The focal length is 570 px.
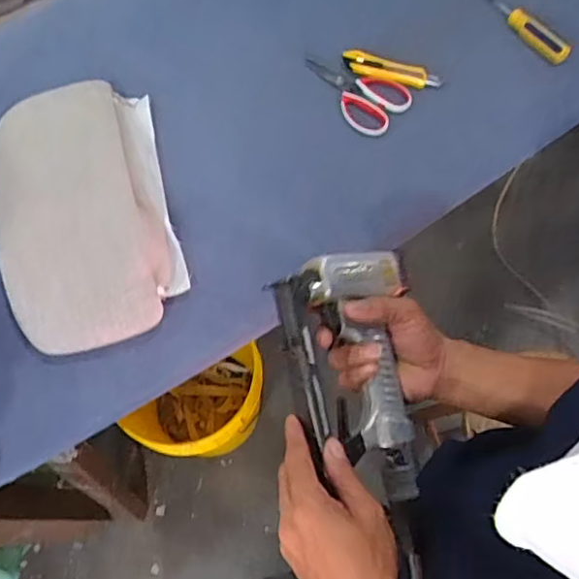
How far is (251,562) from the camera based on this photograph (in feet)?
4.58

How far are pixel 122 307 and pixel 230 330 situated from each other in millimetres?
157

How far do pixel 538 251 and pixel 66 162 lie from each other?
135.0 cm

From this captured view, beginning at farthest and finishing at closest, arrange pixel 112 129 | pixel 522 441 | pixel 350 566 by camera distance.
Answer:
pixel 112 129 → pixel 522 441 → pixel 350 566

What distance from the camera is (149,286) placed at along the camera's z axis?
2.582ft

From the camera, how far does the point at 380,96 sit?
911 mm

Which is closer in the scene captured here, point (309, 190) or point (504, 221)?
point (309, 190)

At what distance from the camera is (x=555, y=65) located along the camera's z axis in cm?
91.1

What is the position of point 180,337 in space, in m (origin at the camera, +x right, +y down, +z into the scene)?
(-0.156, 0.068, 0.809)

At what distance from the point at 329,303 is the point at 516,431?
0.21m

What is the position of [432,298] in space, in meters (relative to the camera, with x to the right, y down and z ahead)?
(0.421, 0.026, 1.708)

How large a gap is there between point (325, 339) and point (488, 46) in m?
0.72

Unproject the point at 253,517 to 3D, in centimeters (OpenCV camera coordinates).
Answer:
(-9.1, 57.7, 143.3)

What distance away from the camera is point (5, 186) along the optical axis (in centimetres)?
80.9

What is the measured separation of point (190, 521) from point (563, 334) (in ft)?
3.36

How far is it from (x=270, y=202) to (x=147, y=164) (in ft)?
0.66

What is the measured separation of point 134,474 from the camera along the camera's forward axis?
4.624 feet

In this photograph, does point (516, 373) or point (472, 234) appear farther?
point (472, 234)

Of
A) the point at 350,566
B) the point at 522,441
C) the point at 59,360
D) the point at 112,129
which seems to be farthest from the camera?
the point at 112,129

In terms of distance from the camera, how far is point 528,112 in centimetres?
91.9

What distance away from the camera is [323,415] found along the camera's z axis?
45.6cm

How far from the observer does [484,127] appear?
913 millimetres

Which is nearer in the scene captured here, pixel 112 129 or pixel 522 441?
pixel 522 441
